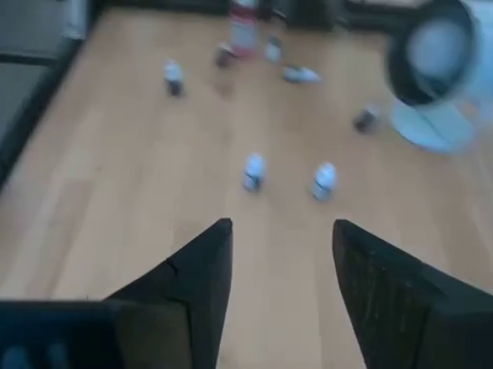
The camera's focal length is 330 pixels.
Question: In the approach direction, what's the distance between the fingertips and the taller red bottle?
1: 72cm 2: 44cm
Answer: 2

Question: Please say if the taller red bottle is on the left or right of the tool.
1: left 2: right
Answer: 1

